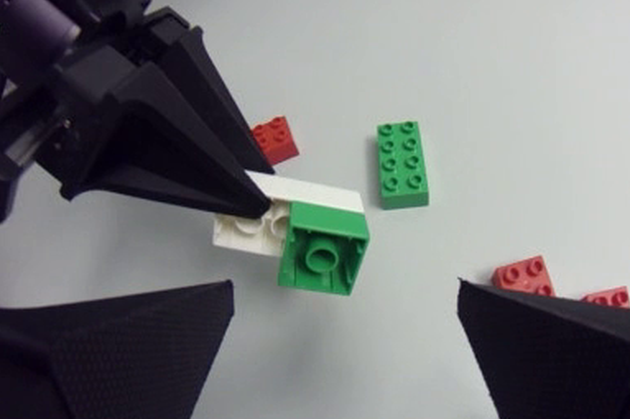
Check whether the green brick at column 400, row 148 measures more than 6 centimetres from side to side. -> No.
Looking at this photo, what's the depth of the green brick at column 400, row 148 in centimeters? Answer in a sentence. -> That's 26.5 centimetres.
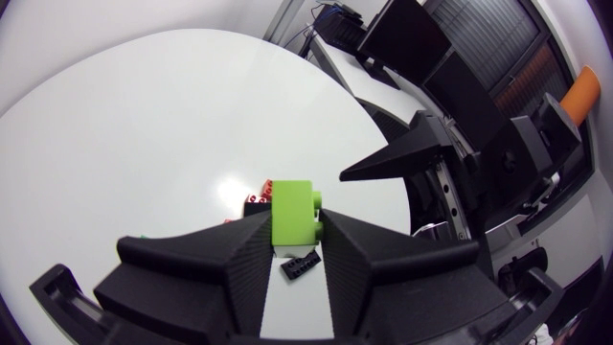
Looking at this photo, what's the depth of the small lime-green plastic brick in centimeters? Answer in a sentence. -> That's 11.0 centimetres.
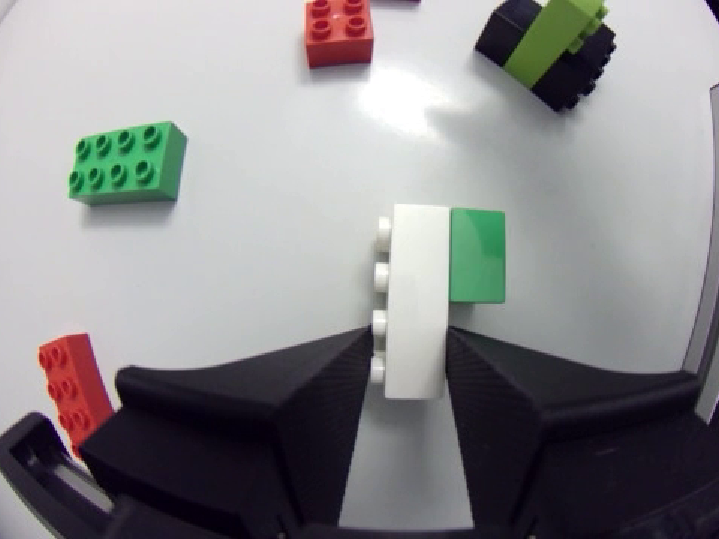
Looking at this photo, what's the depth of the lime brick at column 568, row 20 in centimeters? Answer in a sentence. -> That's 10.8 centimetres.
